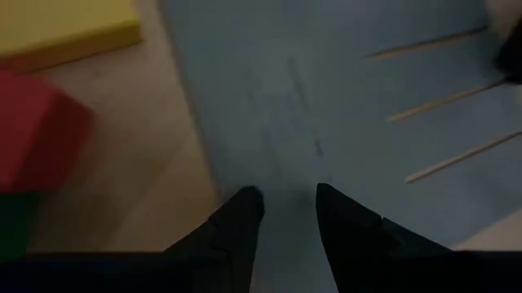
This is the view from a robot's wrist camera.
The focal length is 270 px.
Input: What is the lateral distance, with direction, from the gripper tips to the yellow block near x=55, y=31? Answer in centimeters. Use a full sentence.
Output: Laterally, the yellow block near x=55, y=31 lies away from the gripper tips by 7.7 centimeters left.
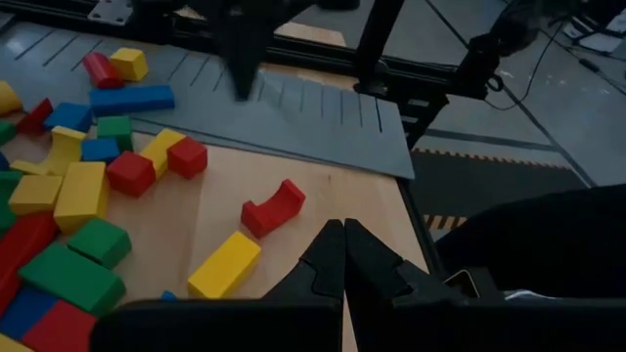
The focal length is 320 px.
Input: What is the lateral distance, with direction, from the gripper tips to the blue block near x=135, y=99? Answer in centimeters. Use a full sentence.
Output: Laterally, the blue block near x=135, y=99 lies away from the gripper tips by 23.2 centimeters left.
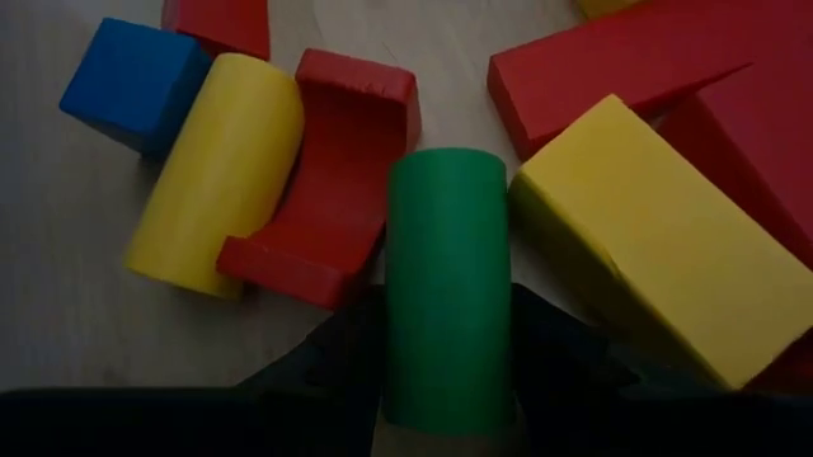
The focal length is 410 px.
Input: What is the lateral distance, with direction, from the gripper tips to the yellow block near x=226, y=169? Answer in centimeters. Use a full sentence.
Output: Laterally, the yellow block near x=226, y=169 lies away from the gripper tips by 5.1 centimeters left.
